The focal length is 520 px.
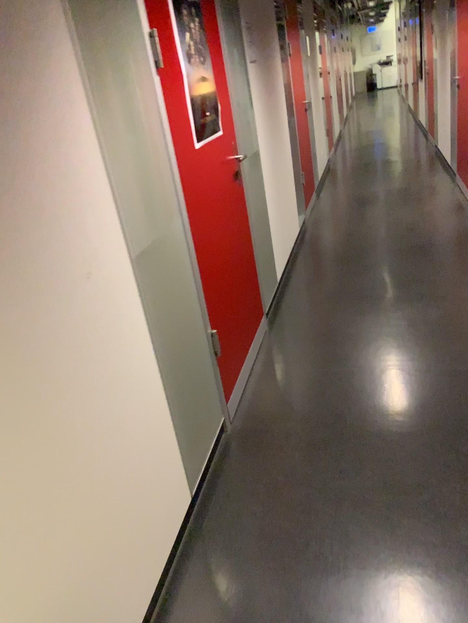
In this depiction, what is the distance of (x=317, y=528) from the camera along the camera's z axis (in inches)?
69.6

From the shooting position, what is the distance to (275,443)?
2217 mm

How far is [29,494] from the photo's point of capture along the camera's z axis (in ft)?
3.43

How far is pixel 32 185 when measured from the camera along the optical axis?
1.10 metres

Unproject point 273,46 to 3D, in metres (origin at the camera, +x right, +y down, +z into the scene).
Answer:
(0.31, -2.01, 4.02)

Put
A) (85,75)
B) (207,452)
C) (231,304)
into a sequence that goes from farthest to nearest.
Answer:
1. (231,304)
2. (207,452)
3. (85,75)

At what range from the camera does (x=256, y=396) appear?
2.56 m

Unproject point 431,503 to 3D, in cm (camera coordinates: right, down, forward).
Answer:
(69, 69, 179)

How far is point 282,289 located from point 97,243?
250 centimetres

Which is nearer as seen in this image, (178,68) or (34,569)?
(34,569)

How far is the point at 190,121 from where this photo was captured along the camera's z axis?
6.91ft

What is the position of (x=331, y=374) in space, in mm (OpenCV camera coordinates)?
(500, 356, 2627)

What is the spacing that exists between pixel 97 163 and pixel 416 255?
3099mm

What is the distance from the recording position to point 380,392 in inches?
95.7

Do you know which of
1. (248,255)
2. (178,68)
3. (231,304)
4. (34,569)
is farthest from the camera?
(248,255)

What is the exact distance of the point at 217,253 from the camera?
7.91 feet

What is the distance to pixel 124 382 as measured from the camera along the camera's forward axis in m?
1.46

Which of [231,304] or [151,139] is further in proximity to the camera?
[231,304]

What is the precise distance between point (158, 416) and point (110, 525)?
392mm

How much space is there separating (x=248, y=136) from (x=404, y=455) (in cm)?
197

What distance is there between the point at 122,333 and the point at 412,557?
1.13 meters

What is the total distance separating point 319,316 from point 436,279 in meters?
0.87

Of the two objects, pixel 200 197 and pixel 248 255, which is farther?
pixel 248 255
